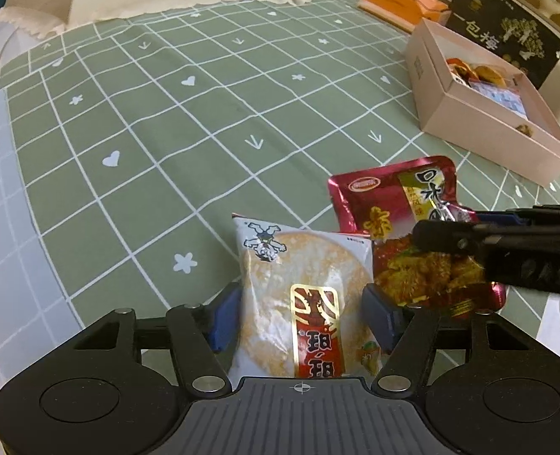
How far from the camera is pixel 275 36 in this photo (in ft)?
1.084

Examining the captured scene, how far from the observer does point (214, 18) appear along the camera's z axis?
33.9cm

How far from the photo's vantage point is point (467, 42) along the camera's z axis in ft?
1.093

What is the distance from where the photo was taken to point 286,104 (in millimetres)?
260

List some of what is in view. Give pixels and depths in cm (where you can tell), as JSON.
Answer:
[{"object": "red packet", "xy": [405, 216]}, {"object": "green checked tablecloth", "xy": [165, 128], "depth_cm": 22.1}, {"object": "white rice cracker packet", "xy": [300, 287], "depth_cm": 13.8}, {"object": "orange box", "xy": [401, 1], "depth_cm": 40.9}, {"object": "pink snack box", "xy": [486, 107], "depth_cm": 23.6}, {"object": "black gift box", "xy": [507, 35], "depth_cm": 36.8}]

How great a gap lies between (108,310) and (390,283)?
0.160 metres

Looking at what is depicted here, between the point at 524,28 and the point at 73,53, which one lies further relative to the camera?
the point at 524,28

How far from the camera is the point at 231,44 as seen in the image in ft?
1.000

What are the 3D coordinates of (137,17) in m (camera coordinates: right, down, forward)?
(-0.197, -0.278, 0.322)

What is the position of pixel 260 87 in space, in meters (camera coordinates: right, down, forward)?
(-0.019, -0.126, 0.267)

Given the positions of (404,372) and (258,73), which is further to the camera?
(258,73)

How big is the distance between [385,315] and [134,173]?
0.580ft

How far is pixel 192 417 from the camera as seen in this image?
0.052 m

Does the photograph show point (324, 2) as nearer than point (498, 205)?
No

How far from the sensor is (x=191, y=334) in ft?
0.271

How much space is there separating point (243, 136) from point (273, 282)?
0.134 m

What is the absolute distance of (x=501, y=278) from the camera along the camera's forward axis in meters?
0.109

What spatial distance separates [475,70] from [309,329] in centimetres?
42.5
